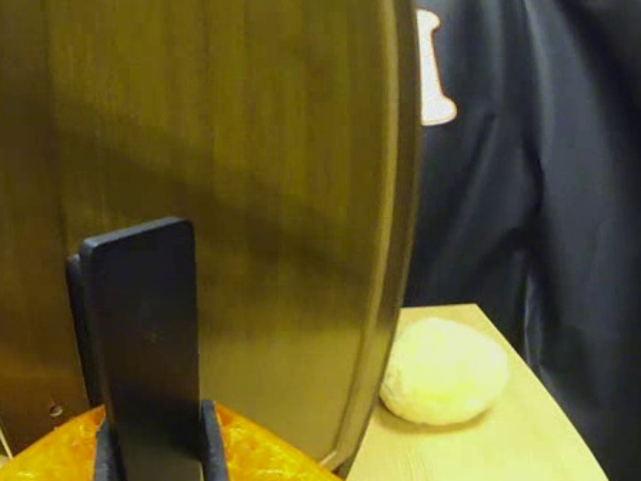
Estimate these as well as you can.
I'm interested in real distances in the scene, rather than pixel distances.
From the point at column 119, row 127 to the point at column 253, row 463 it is 115 mm.
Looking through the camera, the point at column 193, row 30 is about 126 mm away.
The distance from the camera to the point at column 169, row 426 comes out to 127 mm.
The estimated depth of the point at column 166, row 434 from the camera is 127 mm.
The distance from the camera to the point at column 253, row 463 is 115 mm.
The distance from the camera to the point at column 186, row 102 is 131 mm.
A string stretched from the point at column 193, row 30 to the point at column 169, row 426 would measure 143 mm.
